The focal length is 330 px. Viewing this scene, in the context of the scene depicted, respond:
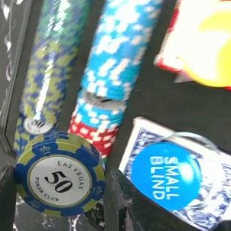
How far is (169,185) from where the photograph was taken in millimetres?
236

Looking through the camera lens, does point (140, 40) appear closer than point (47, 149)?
No

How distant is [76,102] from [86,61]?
3.4 cm

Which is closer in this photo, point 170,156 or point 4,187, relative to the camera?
point 4,187

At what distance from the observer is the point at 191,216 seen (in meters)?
0.253

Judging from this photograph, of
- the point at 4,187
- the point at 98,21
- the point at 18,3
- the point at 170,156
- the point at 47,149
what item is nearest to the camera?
the point at 4,187

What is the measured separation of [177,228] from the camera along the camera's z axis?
3.13 inches

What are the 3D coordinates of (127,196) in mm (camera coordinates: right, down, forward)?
(4, 26, 105)

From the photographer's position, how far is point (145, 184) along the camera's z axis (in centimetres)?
24.3

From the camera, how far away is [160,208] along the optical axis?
0.316 ft

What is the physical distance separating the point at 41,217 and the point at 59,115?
0.154m

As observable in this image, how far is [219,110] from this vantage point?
23.8cm

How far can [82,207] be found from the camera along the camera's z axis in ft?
0.472

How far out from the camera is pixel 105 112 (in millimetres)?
253

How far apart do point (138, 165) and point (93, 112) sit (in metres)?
0.052

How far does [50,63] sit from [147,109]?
0.083 meters

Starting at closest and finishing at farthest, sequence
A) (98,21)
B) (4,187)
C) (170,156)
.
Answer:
1. (4,187)
2. (170,156)
3. (98,21)

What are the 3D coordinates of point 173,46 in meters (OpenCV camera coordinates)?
(0.038, -0.046, 0.233)

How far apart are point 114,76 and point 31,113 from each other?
7.9 centimetres

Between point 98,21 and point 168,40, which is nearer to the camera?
point 168,40

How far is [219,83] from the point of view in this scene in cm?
21.2

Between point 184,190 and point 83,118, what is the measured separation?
91 mm

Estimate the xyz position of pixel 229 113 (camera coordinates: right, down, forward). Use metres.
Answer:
(0.077, -0.001, 0.236)
